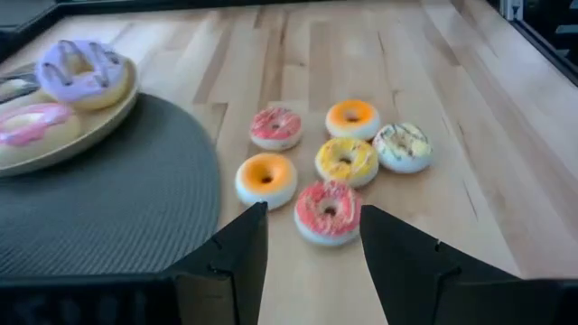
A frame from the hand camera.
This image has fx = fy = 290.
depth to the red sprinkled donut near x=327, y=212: 8.2 in.
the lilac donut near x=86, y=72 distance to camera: 12.1 in.
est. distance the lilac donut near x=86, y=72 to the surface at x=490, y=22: 20.3 in.
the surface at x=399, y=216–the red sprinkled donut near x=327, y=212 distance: 2.1 in.
